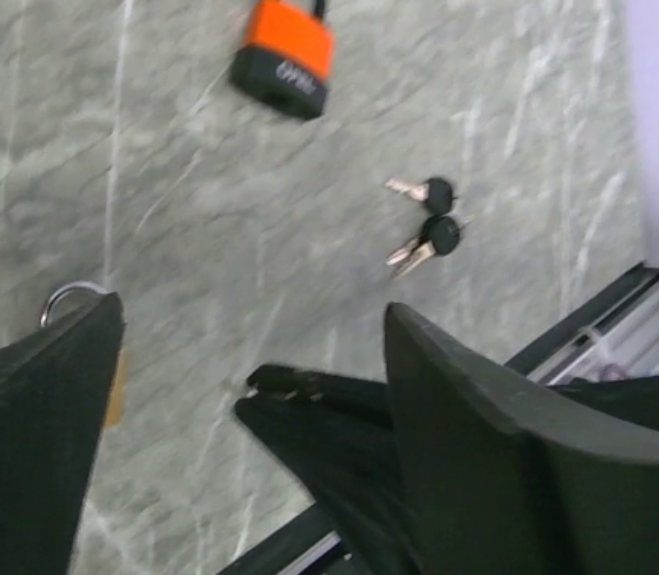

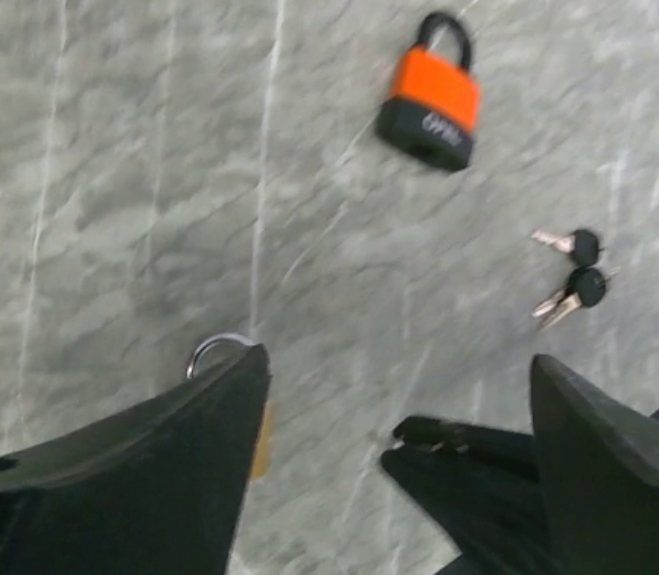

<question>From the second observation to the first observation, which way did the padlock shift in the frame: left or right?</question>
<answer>Left</answer>
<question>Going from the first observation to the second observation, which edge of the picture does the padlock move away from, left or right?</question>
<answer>Left</answer>
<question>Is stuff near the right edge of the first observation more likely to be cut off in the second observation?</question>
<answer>Yes</answer>
